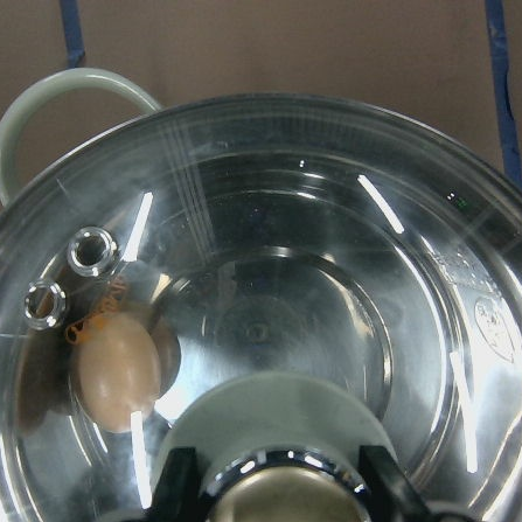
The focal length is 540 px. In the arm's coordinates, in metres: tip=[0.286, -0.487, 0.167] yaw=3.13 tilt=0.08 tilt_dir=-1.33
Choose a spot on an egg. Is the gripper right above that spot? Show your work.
Egg: pixel (118, 362)
Spot straight below the gripper: (275, 475)
Offset right in the image ~ -0.068 m
Offset up in the image ~ 0.018 m
Image right, in the arm's axes = (cos(yaw), sin(yaw)) = (cos(3.13), sin(3.13)) = (-1.000, 0.012)
Image up, in the arm's axes = (-sin(yaw), cos(yaw)) = (-0.012, -1.000)
Move = offset right * image right + offset up * image up = -0.068 * (-1.000, 0.012) + 0.018 * (-0.012, -1.000) = (0.068, -0.019) m
New position = tip + move = (0.286, -0.487) + (0.068, -0.019) = (0.354, -0.506) m
Distance to move = sqrt(0.068**2 + (-0.019)**2) = 0.071 m
Lined up (within 0.02 m)? 0.071 >= 0.02, so no
